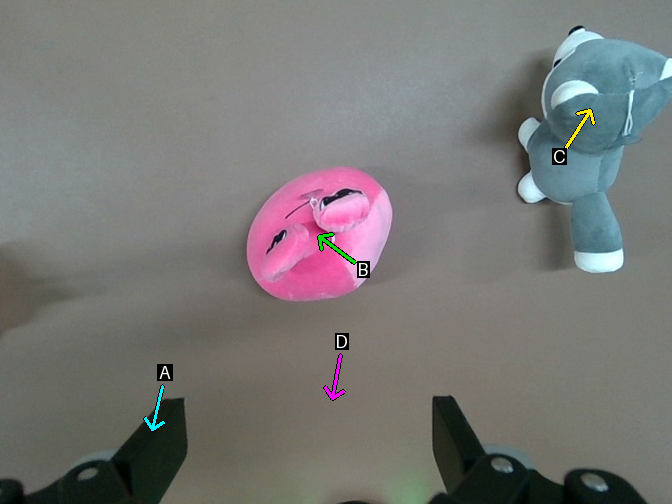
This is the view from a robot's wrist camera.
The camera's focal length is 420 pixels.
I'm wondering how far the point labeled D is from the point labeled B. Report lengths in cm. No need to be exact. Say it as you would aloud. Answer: thirty-one centimetres
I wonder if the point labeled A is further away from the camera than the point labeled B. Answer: no
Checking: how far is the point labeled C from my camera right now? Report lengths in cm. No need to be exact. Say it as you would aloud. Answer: forty-one centimetres
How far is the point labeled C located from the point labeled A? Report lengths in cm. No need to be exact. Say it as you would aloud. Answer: forty-six centimetres
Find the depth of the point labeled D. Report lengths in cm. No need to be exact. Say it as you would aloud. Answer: sixty-three centimetres
